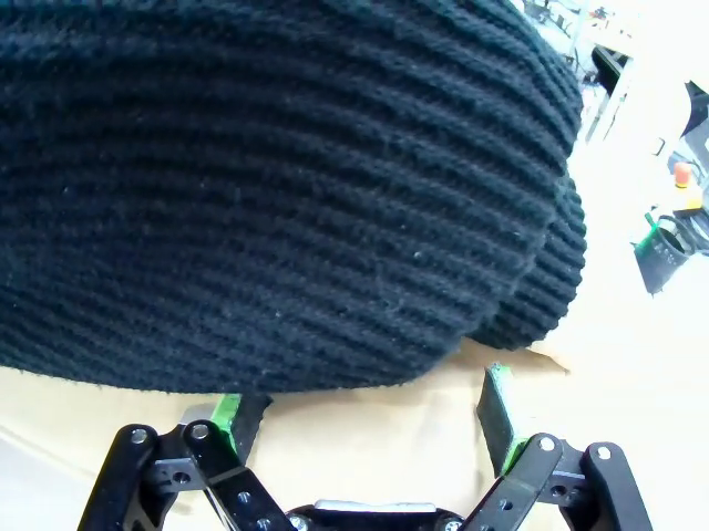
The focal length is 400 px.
Question: Is the camera more than 17 cm away from the surface at (633, 311)? Write 1 for yes and 0 for no.
Answer: 1

Question: Is the surface at (649, 193) set back farther from the camera than the surface at (650, 384)? Write 1 for yes and 0 for no.
Answer: 1

Question: Depth estimate for the surface at (548, 413), please. I need it in cm. Just the number.
Answer: 24.9

Question: hey which is further back, the surface at (616, 336) or the surface at (660, 295)
Answer: surface at (660, 295)

Question: How far does the surface at (606, 378) lie from the point of view of this shot? I need it in cm. Just the number.
Answer: 26.6

Question: Distance of the surface at (633, 311) relative to the surface at (650, 384)? I need it in cm. Just the number.
Answer: 7.3

Question: Please compute the straight-line distance between the surface at (660, 295) and the surface at (649, 193). I need it in cm. Just the number.
Answer: 16.8

